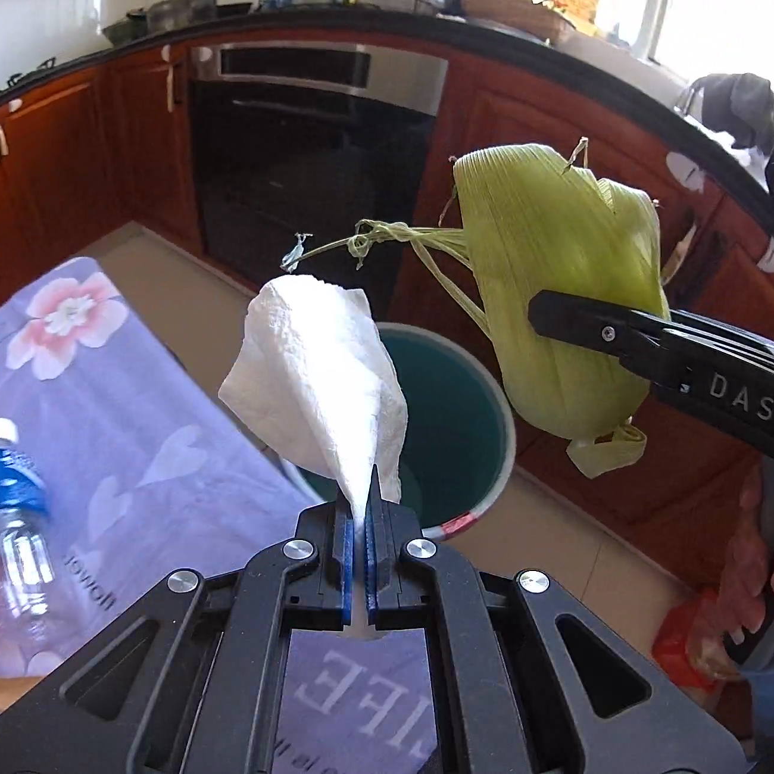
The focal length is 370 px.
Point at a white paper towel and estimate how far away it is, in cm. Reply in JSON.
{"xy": [317, 381], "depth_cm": 11.3}
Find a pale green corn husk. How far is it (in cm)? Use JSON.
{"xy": [555, 268], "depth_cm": 12.0}
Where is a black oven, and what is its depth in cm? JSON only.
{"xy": [305, 161], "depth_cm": 54.2}
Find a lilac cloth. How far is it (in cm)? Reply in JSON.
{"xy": [127, 387], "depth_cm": 25.2}
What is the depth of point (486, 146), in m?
0.362
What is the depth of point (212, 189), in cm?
74.0
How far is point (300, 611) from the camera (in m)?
0.065
